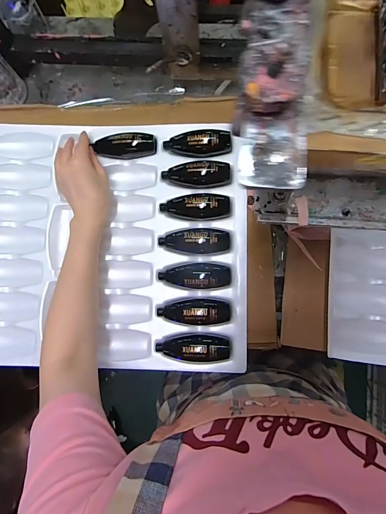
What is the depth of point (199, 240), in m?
0.443
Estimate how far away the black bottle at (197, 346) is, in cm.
43.9
